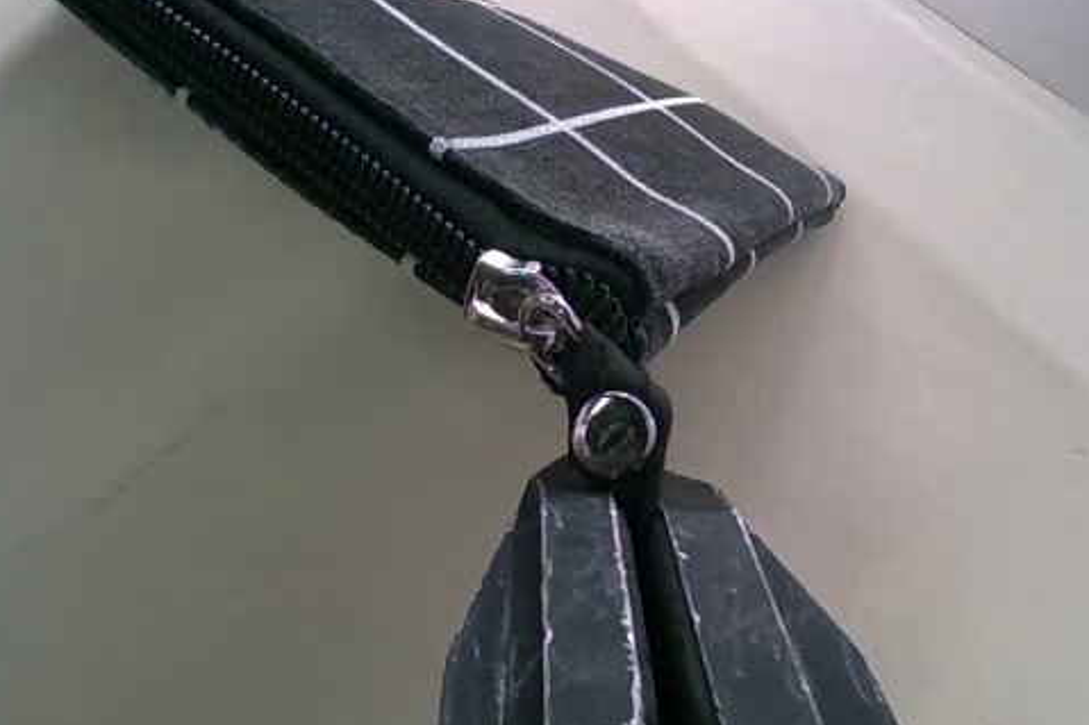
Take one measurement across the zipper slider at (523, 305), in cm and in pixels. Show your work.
Physical span ≈ 1.2 cm
Endpoints: (476, 270), (569, 339)
Apparent span = √((569 - 476)² + (339 - 270)²) = 116 px
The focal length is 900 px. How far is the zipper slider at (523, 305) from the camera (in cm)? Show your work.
Depth = focal length · physical span / apparent span = 900 · 1.2 / 116 = 9.3 cm
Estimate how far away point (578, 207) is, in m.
0.101
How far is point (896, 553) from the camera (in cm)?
15.7
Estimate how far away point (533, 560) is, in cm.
7.2
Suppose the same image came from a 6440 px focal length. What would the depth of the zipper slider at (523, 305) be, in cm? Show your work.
Depth = focal length · physical span / apparent span = 6440 · 1.2 / 116 = 66.6 cm
